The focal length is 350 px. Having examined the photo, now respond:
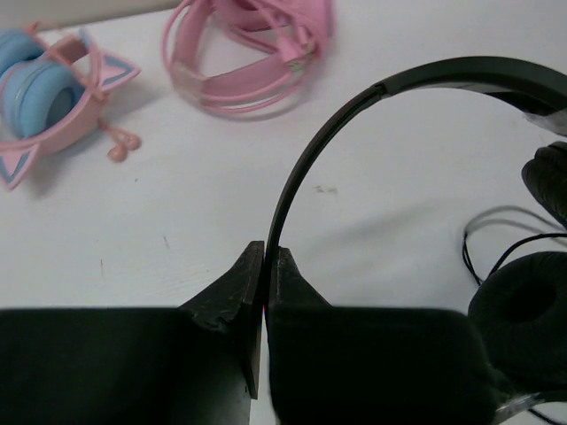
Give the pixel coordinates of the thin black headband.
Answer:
[297,167]

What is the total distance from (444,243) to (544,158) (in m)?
0.241

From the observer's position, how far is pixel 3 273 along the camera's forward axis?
327 mm

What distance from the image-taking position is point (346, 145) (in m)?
0.402

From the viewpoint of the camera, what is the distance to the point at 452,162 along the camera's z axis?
1.322 ft

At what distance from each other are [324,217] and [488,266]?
0.178 m

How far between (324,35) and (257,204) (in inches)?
8.02

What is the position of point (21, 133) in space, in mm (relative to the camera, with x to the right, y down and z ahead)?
(-247, -78, 325)

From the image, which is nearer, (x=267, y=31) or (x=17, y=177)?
(x=17, y=177)

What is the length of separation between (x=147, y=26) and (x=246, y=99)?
0.606ft

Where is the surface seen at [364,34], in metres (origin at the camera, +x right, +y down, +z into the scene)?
(0.109, -0.244, 0.467)

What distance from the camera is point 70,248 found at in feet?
1.114

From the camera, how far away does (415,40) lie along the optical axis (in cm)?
46.9

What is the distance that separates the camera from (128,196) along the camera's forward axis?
0.363 metres

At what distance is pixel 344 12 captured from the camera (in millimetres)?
479

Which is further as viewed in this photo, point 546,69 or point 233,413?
point 546,69

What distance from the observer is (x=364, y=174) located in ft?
1.278

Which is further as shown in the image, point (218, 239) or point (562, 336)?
point (218, 239)
